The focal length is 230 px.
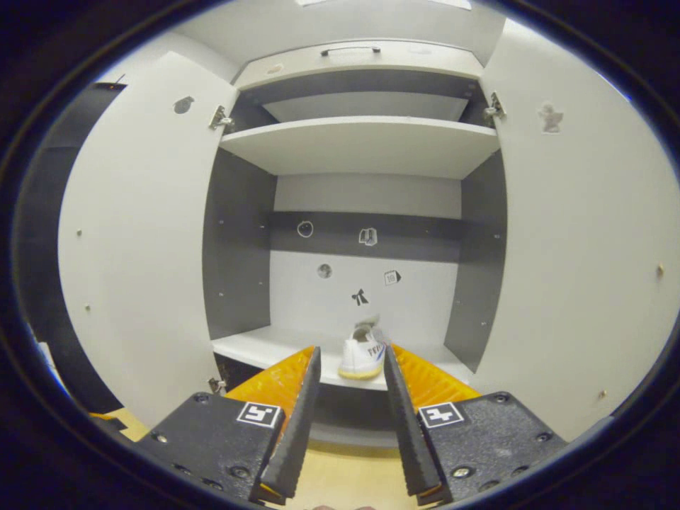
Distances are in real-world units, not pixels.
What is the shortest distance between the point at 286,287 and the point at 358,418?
16.66 inches

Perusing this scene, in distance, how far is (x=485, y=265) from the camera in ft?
1.09

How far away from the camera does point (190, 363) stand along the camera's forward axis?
0.29 metres

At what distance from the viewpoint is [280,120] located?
49.3cm

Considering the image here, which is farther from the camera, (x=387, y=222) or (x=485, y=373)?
(x=387, y=222)

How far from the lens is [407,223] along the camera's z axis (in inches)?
20.46

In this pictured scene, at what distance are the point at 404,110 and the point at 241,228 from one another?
1.592 feet

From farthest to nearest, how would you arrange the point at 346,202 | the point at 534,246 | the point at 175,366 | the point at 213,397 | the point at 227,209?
the point at 346,202 > the point at 227,209 > the point at 175,366 > the point at 534,246 > the point at 213,397

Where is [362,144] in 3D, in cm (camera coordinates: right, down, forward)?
(3.8, -22.7, 36.3)

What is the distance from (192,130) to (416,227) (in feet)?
1.71

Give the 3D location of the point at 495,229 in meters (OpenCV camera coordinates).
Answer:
(0.249, -0.048, 0.301)

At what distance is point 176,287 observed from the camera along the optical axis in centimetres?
28.6

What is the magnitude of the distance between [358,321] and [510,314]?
0.40m

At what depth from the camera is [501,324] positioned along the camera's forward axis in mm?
221

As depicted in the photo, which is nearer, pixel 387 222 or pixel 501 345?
pixel 501 345

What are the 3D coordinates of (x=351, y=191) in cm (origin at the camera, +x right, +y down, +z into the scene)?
(2.8, -18.0, 54.9)

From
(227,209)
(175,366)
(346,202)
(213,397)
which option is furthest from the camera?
(346,202)

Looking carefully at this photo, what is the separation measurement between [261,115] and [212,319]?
52.1 centimetres

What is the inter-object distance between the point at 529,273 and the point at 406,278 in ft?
1.15

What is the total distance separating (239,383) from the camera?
0.42m

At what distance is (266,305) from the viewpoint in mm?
595

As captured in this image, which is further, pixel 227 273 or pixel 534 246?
pixel 227 273

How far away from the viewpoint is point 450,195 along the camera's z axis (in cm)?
49.1
